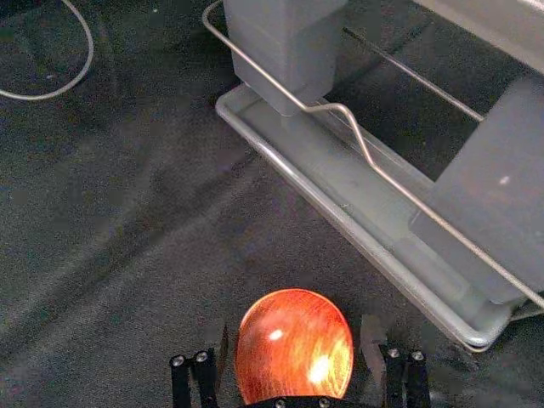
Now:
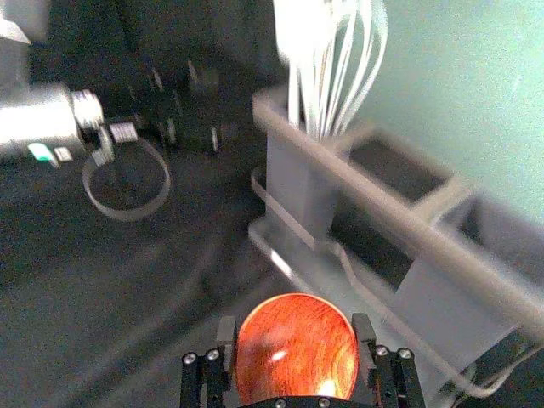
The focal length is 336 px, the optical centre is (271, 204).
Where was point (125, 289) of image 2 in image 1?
[56, 201]
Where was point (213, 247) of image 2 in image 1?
[172, 135]
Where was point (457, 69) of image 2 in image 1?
out of view
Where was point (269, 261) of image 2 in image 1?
[249, 147]
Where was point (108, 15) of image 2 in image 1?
out of view
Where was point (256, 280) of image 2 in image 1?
[232, 173]
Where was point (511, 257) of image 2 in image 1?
out of view
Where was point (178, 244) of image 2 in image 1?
[124, 134]
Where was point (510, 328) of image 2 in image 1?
out of view
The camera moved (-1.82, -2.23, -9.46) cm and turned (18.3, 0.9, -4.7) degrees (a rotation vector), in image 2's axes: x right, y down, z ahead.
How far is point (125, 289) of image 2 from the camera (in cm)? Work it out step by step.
Same point in image 1: (56, 201)
Lens distortion: small
With the camera's turn undone = (56, 201) rotated by (-18.3, -0.9, 4.7) degrees = (36, 293)
Parallax in x = 36 - 125 = -89 px
Pixels from centre = 36 - 271 = -235 px
Depth = (focal length · move right - pixels from centre · move ahead) / parallax = (336 · (-1.82) - (-235) · (-9.46)) / (-89) = (-611.52 - 2223.1) / (-89) = -2834.62 / (-89) = 31.8 cm
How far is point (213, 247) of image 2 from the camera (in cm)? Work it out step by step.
Same point in image 1: (172, 135)
Lens distortion: small
With the camera's turn undone = (172, 135) rotated by (-18.3, -0.9, 4.7) degrees = (170, 235)
Parallax in x = 170 - 213 = -43 px
Pixels from centre = 170 - 271 = -101 px
Depth = (focal length · move right - pixels from centre · move ahead) / parallax = (336 · (-1.82) - (-101) · (-9.46)) / (-43) = (-611.52 - 955.46) / (-43) = -1566.98 / (-43) = 36.4 cm
